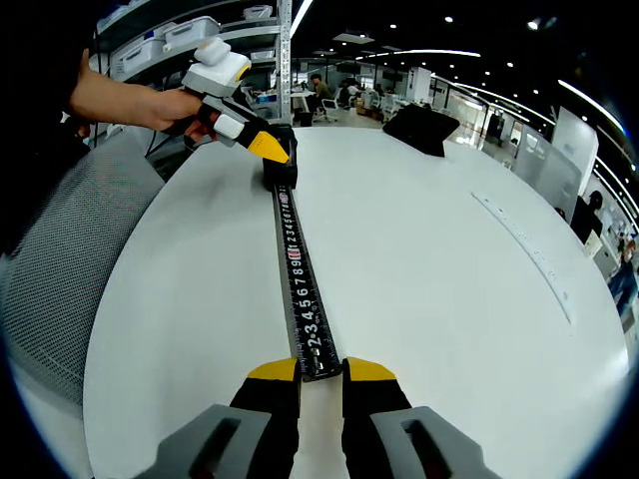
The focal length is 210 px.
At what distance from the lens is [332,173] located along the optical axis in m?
0.33

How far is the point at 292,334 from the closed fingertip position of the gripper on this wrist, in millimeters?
29

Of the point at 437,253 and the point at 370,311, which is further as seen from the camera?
the point at 437,253

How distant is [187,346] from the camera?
0.394ft

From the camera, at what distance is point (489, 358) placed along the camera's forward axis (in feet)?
0.38

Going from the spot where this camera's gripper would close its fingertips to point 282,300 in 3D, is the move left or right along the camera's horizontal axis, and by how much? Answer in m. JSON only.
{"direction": "left", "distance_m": 0.035}

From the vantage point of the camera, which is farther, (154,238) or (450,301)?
(154,238)

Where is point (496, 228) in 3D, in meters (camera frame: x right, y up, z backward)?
(0.255, 0.039, -0.232)

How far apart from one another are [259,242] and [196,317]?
0.09 m

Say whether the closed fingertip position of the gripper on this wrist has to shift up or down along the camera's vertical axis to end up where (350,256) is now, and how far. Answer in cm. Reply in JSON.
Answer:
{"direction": "up", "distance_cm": 6.0}

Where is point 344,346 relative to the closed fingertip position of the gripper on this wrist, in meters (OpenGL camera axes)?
(0.010, 0.001, -0.005)

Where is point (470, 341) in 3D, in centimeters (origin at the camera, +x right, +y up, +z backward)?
(11.7, -6.9, -12.7)

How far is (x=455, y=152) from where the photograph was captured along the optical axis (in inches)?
21.51

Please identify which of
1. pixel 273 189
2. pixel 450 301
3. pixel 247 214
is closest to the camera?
pixel 450 301

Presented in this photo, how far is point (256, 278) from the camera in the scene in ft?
0.55

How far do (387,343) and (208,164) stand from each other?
0.48m

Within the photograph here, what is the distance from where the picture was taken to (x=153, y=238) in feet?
0.67

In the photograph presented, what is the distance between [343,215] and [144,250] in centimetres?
24.6

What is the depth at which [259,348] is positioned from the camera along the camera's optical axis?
0.13m

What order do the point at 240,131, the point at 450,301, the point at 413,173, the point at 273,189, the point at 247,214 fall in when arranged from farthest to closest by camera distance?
1. the point at 413,173
2. the point at 273,189
3. the point at 247,214
4. the point at 240,131
5. the point at 450,301

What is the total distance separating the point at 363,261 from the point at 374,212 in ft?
0.28

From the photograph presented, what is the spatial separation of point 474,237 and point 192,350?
1.020 ft

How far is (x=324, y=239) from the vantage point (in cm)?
20.2

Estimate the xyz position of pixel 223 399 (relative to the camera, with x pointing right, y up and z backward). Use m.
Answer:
(-0.063, -0.091, -0.099)

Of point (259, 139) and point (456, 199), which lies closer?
point (259, 139)

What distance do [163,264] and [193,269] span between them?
4.3 cm

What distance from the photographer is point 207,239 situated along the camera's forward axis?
0.20 meters
